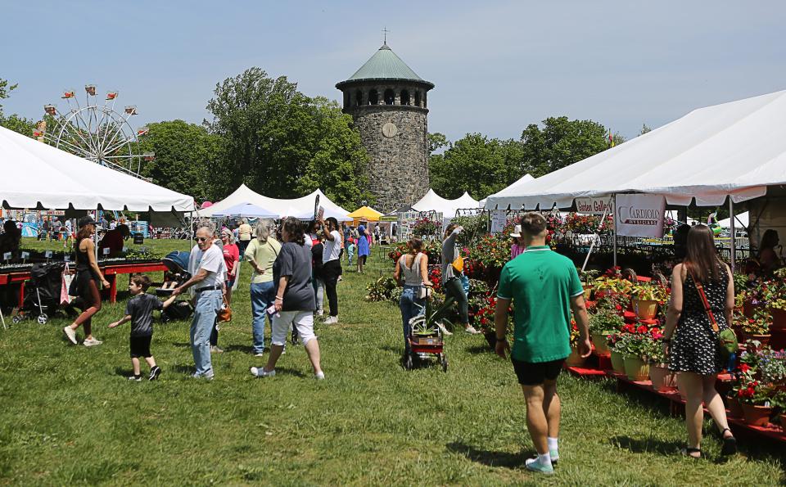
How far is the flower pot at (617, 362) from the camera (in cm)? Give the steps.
Edge pixels: (616, 351), (618, 374)
Actual size: about 22.1 cm
Size in pixels = sqrt((618 - 616)^2 + (374 - 351)^2) = 23 px
Focal length: about 750 px
Distance = focal length * actual size / size in pixels = 750 * 22.1 / 23 = 720.7 cm
